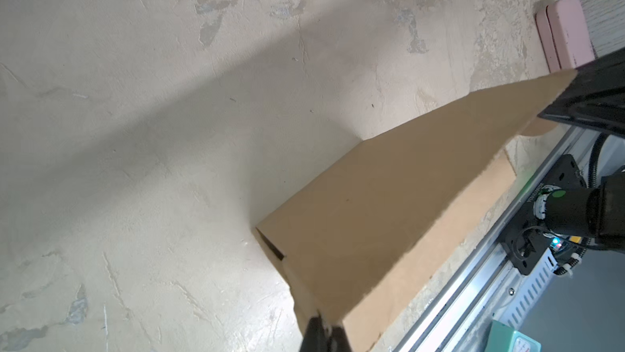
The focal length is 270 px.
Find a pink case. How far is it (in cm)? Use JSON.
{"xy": [561, 30], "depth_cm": 40.6}
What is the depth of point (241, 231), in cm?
25.8
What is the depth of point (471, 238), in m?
0.36
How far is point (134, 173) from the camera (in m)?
0.23
